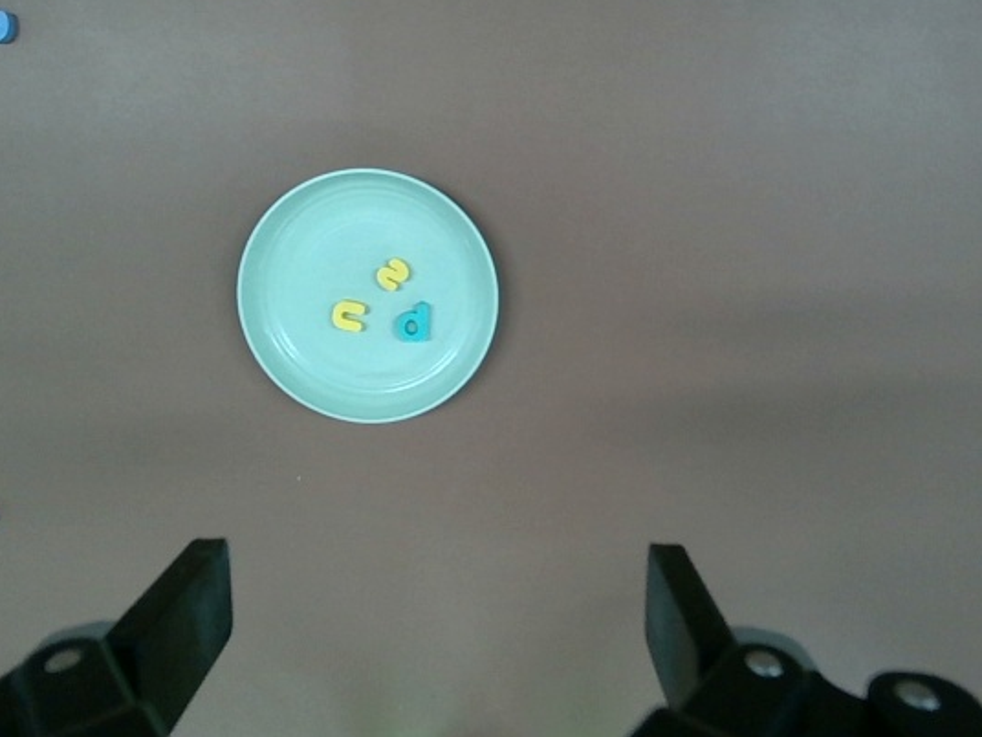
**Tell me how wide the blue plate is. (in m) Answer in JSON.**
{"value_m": 0.198}

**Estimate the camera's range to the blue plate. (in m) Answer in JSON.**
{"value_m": 0.553}

